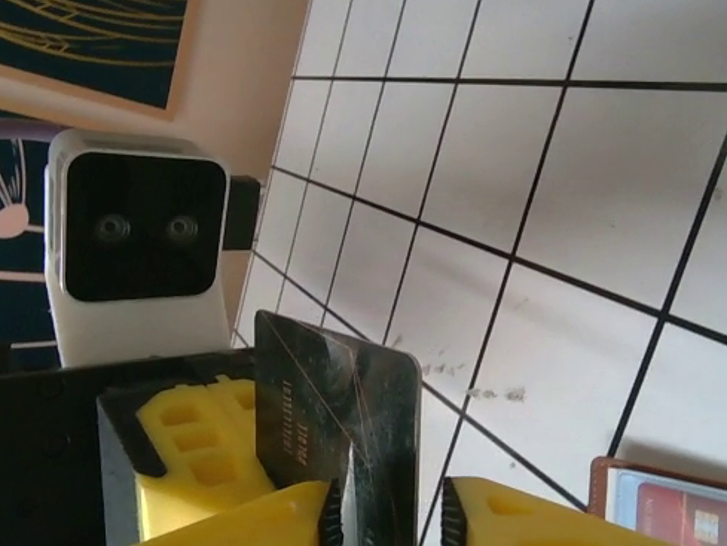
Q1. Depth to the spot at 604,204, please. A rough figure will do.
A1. Somewhere near 0.29 metres.

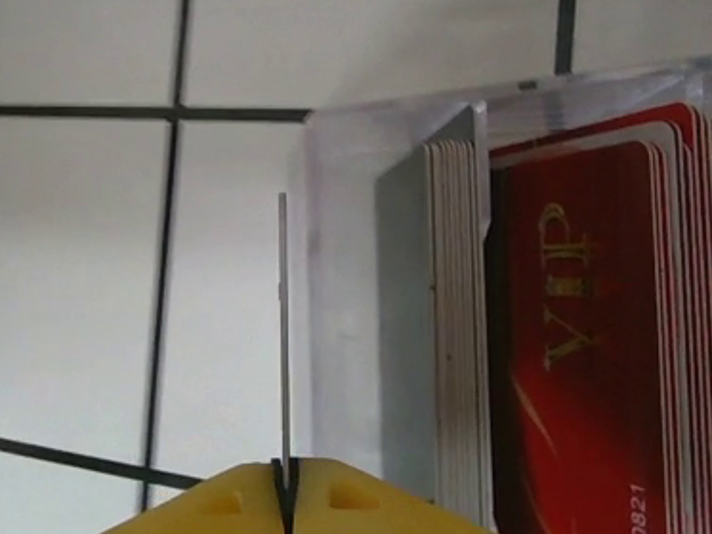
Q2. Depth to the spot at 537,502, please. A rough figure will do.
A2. Somewhere near 0.14 metres.

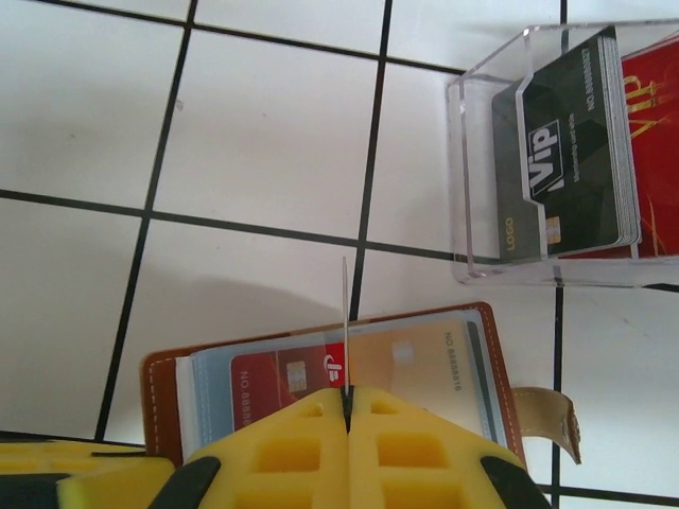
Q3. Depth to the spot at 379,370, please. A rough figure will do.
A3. Somewhere near 0.18 metres.

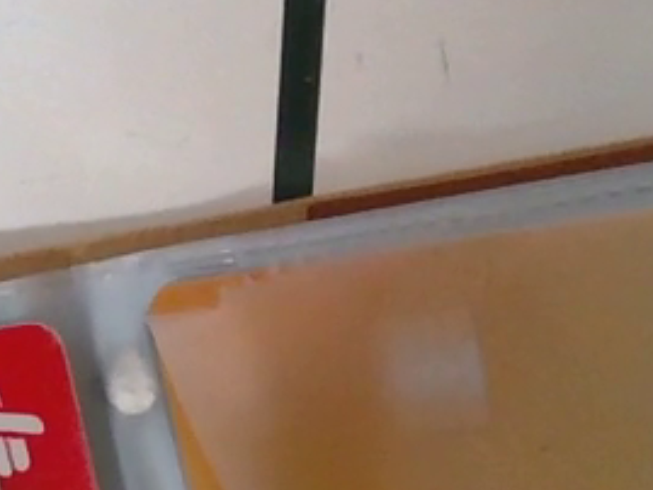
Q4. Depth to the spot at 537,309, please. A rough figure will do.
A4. Somewhere near 0.08 metres.

